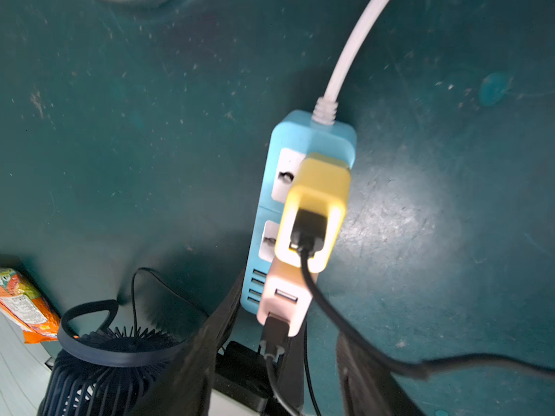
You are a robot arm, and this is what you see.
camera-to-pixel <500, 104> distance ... 13.7 centimetres
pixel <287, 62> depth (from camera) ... 15.4 centimetres
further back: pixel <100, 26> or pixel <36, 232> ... pixel <36, 232>
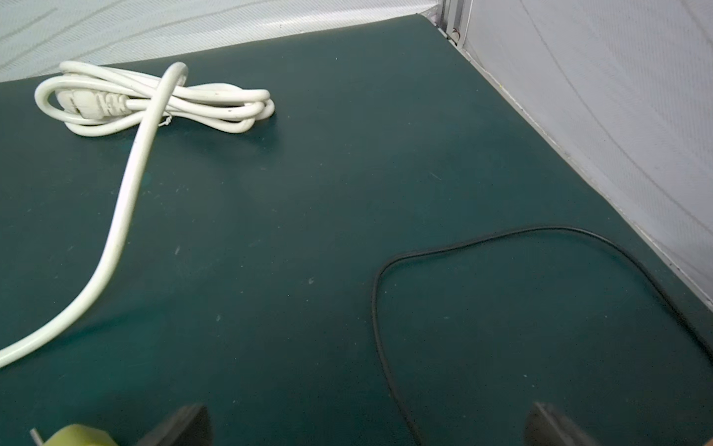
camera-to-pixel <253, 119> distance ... 27.1 centimetres
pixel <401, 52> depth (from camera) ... 35.9 centimetres
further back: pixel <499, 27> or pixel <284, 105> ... pixel <499, 27>
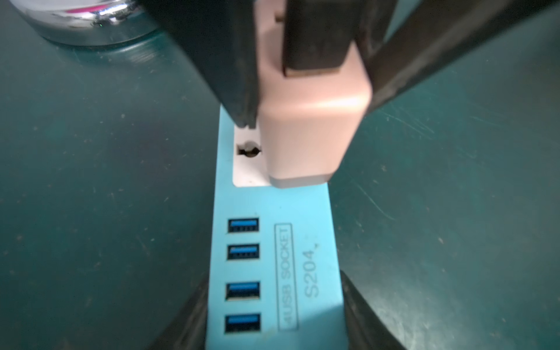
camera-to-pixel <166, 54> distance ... 15.2 centimetres
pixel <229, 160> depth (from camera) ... 8.7 centimetres
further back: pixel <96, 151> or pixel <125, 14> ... pixel <125, 14>
